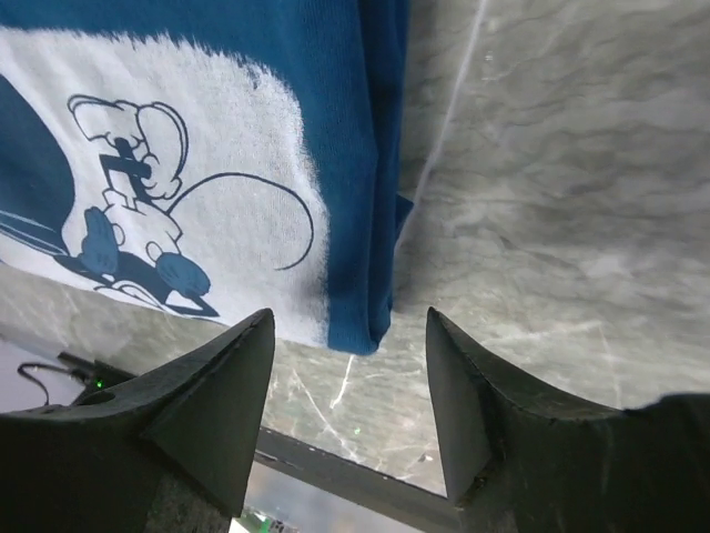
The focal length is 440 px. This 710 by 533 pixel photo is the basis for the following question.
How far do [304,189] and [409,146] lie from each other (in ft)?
0.139

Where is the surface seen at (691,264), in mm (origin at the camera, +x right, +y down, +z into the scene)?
(103, 0, 136)

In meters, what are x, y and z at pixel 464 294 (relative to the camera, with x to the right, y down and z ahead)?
(0.043, 0.013, 0.188)

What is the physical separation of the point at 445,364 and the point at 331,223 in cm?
5.3

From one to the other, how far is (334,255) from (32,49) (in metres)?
0.116

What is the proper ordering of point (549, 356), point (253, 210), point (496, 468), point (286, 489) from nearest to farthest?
point (496, 468) → point (253, 210) → point (549, 356) → point (286, 489)

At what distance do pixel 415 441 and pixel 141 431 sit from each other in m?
0.287

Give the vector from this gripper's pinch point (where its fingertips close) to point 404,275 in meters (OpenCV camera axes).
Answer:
(0.023, -0.013, 0.047)

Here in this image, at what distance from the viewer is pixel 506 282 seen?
0.568 feet

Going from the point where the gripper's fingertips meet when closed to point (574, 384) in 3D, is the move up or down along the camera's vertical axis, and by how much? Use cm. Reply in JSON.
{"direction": "down", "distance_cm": 3.7}

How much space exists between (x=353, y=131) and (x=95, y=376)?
0.604 metres

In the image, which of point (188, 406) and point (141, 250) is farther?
point (141, 250)

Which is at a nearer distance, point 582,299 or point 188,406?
point 188,406

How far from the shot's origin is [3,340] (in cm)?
71.0

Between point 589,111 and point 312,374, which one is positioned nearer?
point 589,111

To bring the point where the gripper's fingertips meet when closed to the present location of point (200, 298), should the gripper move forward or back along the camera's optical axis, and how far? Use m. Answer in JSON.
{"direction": "forward", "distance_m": 0.022}

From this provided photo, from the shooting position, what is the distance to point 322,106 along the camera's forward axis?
0.108 metres

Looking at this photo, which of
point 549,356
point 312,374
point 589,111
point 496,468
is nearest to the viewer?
point 496,468

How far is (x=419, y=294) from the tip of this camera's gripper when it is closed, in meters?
0.060

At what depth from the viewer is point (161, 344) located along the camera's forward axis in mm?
405

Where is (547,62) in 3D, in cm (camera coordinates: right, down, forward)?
(4.8, -5.3, 11.4)

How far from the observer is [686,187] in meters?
0.121

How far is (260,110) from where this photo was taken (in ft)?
0.385

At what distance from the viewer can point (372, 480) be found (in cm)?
42.3

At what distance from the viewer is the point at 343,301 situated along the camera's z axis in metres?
0.150

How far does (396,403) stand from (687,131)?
8.93 inches

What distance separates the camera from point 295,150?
12.1cm
